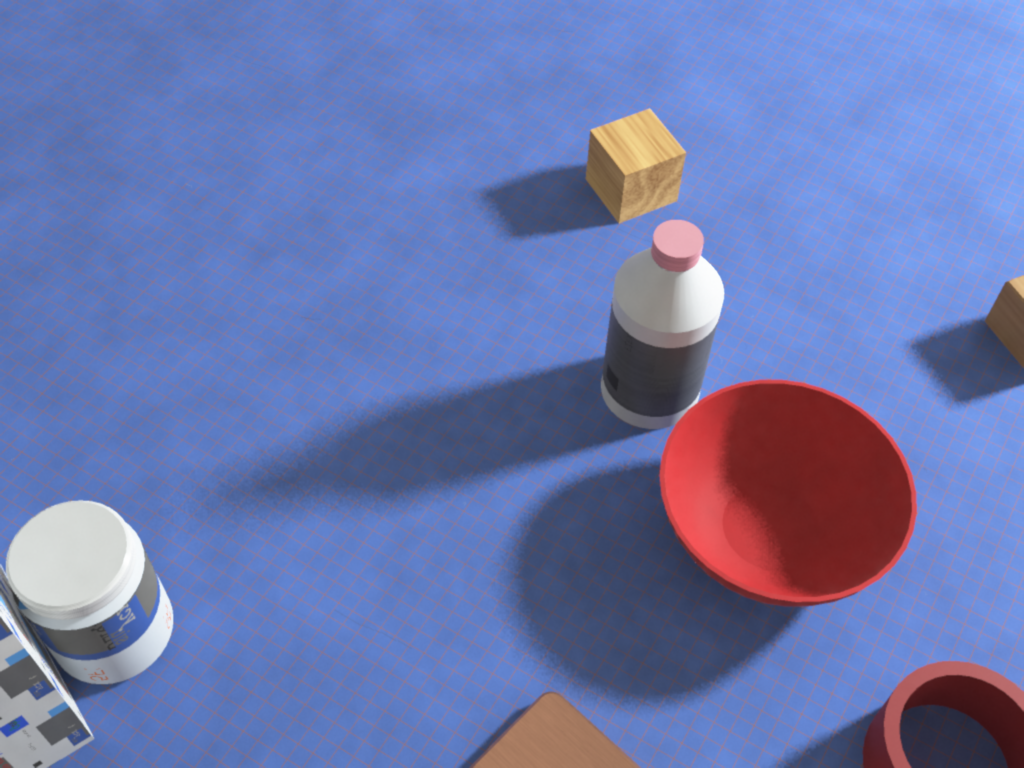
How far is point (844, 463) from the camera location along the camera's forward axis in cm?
81.8

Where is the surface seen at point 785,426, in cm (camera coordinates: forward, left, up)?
(82.8, -18.1, -2.8)

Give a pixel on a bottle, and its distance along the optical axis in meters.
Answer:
(661, 328), 0.768 meters

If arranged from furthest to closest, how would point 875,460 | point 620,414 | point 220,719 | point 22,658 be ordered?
point 620,414
point 875,460
point 220,719
point 22,658

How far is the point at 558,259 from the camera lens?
0.94 m

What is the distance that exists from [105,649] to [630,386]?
361mm

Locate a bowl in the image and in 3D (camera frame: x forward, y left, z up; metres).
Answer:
(787, 492), at (0.827, -0.182, -0.072)

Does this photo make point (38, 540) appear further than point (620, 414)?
No

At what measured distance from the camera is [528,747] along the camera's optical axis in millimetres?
720

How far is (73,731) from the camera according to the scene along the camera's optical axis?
708 mm

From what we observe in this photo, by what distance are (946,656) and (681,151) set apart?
1.326 ft

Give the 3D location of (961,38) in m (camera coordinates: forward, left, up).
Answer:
(1.094, -0.392, 0.301)

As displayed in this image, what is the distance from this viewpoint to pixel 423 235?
954 millimetres

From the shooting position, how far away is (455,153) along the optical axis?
100.4 centimetres

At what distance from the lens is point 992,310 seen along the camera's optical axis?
90.2 cm

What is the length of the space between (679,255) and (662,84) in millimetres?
360

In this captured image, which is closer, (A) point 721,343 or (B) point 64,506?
(B) point 64,506

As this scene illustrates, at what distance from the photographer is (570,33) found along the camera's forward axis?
42.86 inches

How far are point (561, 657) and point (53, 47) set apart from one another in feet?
2.26
